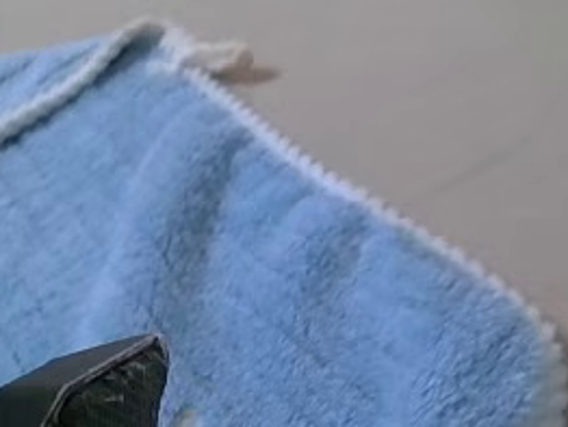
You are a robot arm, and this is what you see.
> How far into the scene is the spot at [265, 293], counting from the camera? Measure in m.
About 0.220 metres.
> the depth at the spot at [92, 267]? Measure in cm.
Close to 24.8 centimetres.
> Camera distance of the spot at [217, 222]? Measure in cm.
25.3 centimetres, roughly.
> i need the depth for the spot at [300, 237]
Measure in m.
Close to 0.236 metres.
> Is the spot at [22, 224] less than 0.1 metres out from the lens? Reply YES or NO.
NO
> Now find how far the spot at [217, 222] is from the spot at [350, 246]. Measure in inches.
Around 1.8 inches.
